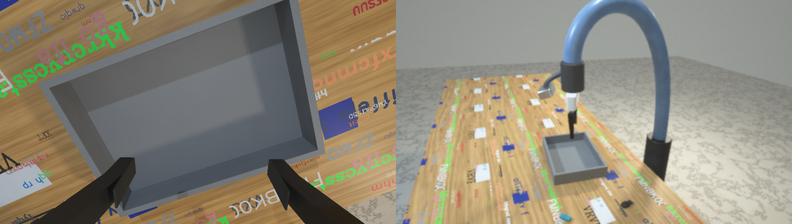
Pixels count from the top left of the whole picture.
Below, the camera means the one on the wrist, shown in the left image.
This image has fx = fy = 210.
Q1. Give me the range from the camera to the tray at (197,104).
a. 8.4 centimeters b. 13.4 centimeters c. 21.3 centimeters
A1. c. 21.3 centimeters

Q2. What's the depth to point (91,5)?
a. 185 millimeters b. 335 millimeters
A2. a. 185 millimeters

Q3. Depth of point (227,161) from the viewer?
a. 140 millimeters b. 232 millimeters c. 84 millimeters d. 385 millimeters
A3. b. 232 millimeters

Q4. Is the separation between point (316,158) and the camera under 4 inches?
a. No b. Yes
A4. a. No

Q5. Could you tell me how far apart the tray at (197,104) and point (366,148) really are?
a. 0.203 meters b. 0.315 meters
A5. a. 0.203 meters

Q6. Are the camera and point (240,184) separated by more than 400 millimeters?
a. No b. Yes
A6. a. No

